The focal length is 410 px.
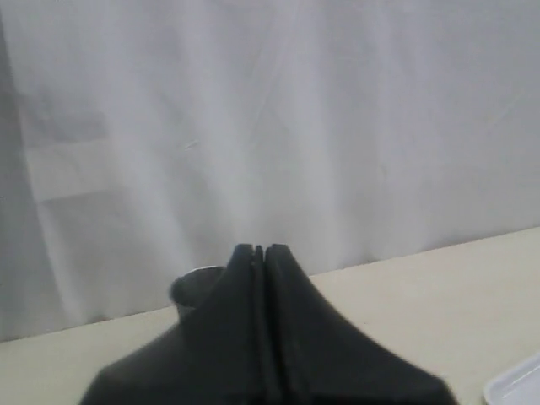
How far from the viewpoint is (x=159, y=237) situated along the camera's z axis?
0.62m

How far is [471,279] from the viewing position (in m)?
0.67

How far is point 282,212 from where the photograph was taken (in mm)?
672

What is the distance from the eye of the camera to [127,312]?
0.66m

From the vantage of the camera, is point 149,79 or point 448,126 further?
point 448,126

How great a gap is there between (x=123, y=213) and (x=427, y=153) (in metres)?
0.49

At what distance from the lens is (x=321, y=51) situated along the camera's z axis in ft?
1.96

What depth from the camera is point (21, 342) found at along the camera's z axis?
62.2 cm

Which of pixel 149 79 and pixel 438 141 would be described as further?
pixel 438 141

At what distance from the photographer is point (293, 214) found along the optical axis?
679mm

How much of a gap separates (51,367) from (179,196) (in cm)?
28.6

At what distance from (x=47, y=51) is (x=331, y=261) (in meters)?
0.53

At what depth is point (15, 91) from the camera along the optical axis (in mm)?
493

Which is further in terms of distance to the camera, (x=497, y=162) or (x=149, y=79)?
(x=497, y=162)

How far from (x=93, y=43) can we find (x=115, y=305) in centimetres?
38.5

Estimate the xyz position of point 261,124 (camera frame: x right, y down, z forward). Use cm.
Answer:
(-1.0, -8.9, 62.3)

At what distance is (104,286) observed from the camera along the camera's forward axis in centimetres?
62.8

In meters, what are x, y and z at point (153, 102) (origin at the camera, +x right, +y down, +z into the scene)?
(-0.153, -0.109, 0.558)

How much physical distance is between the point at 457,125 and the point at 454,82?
0.07m

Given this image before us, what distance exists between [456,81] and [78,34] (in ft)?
1.81

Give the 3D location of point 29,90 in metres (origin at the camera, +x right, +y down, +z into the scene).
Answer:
(-0.284, -0.110, 0.498)
